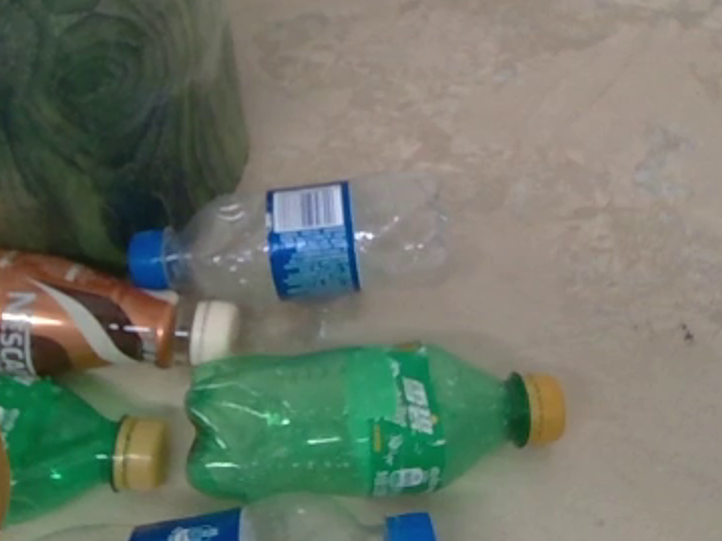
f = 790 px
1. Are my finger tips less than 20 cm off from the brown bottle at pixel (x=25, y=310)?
nope
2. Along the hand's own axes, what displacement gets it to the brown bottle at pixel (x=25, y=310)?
16.9 cm left, 14.8 cm down, 21.7 cm forward
